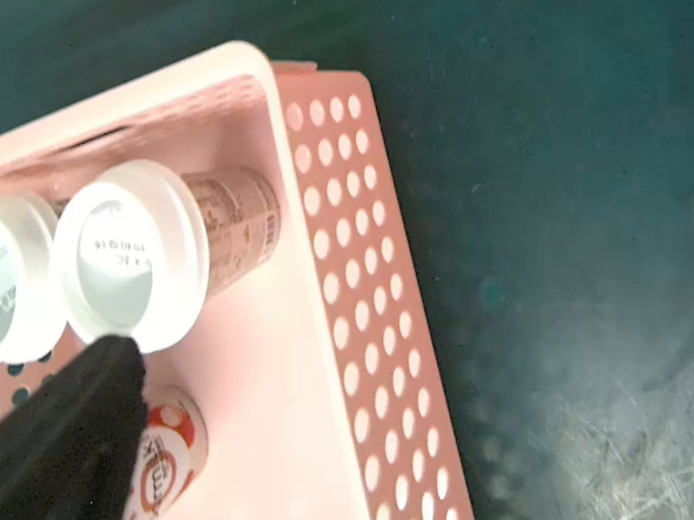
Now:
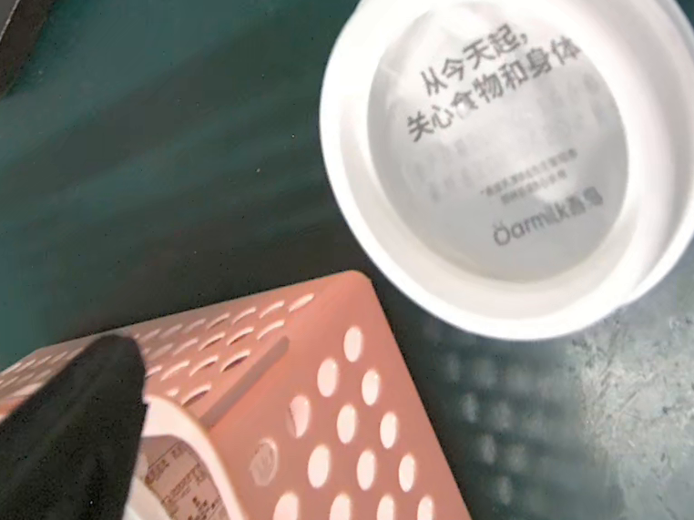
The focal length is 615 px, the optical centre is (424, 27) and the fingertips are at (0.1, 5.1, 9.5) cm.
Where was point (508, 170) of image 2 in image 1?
out of view
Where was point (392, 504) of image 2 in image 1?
[365, 221]
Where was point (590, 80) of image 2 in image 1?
out of view
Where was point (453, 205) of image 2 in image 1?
out of view
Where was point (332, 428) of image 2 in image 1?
[336, 140]
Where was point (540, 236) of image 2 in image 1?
out of view
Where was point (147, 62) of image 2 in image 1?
out of view
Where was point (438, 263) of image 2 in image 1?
out of view
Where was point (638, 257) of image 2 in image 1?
out of view
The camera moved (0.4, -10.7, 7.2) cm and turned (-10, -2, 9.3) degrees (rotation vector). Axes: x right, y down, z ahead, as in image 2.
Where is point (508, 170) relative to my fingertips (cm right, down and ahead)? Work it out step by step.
Match in image 1: out of view, so can't triangulate
Depth by eye ≈ 10.7 cm
Right of the camera ≈ 1.5 cm
Down from the camera ≈ 2.3 cm
Offset = (right, down, depth) − fingertips = (1.5, 2.3, 10.7) − (0.1, 5.1, 9.5) = (1.4, -2.8, 1.2) cm
Would closing now pinch that exact spot? no
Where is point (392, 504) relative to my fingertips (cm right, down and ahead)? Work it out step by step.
Match in image 1: (365, 221)
Lens distortion: small
Without the rotation = (365, 221) rotated by (10, 2, -9.3) degrees = (411, 113)
Disparity in y = 113 − 504 = -391 px
Pixels from centre = 113 − 27 = 86 px
Depth = (focal length × move down − pixels from centre × move ahead) ÷ disparity = (615 × (-10.7) − 86 × 7.2) ÷ (-391) = (-6580.5 − 619.2) ÷ (-391) = -7199.7 ÷ (-391) = 18.4 cm
Right of the camera ≈ -1.0 cm
Down from the camera ≈ 13.4 cm
Offset = (right, down, depth) − fingertips = (-1.0, 13.4, 18.4) − (0.1, 5.1, 9.5) = (-1.1, 8.3, 8.9) cm
Would closing now pinch that exact spot? no
